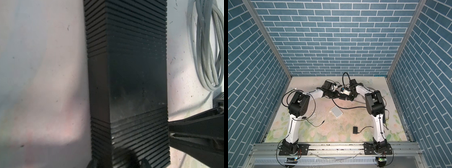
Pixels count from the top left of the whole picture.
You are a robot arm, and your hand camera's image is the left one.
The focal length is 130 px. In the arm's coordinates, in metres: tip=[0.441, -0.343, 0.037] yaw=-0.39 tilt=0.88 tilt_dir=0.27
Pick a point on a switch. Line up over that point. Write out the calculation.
Switch: at (126, 80)
Going straight down, the gripper lands at: (116, 164)
Gap right in the image ≈ 0.004 m
Gap up in the image ≈ 0.054 m
Image right, in the arm's axes = (cos(yaw), sin(yaw)) = (cos(-0.39), sin(-0.39)) = (0.925, -0.380)
Image up, in the arm's axes = (-sin(yaw), cos(yaw)) = (0.380, 0.925)
Move = gap right · image right + gap up · image up = 0.004 · (0.925, -0.380) + 0.054 · (0.380, 0.925) = (0.024, 0.048) m
New position = tip + move = (0.441, -0.343) + (0.024, 0.048) = (0.465, -0.295) m
Length of the move = √(0.024² + 0.048²) = 0.054 m
Already lined up (within 0.02 m)? 0.054 ≥ 0.02, so no
